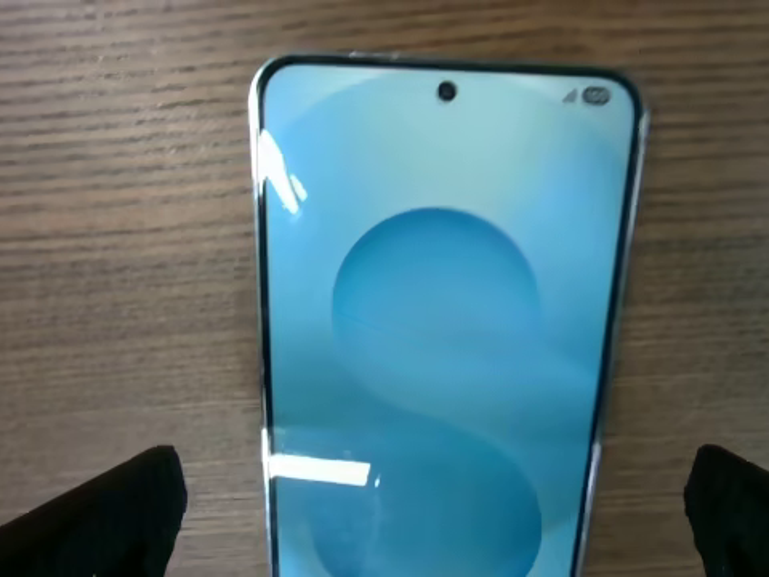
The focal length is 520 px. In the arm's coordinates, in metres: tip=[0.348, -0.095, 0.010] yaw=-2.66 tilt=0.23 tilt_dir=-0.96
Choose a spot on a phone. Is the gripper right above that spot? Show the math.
Phone: pixel (447, 305)
Going straight down, the gripper lands at: (437, 434)
Gap right in the picture ≈ 0.001 m
Gap up in the picture ≈ 0.029 m
Picture right, in the arm's axes = (cos(yaw), sin(yaw)) = (cos(-2.66), sin(-2.66)) = (-0.886, -0.463)
Picture up, in the arm's axes = (-sin(yaw), cos(yaw)) = (0.463, -0.886)
Move = gap right × picture right + gap up × picture up = 0.001 × (-0.886, -0.463) + 0.029 × (0.463, -0.886) = (0.013, -0.026) m
New position = tip + move = (0.348, -0.095) + (0.013, -0.026) = (0.361, -0.121) m
Distance to move = √(0.013² + (-0.026)²) = 0.029 m
Lined up (within 0.02 m)? 0.029 ≥ 0.02, so no
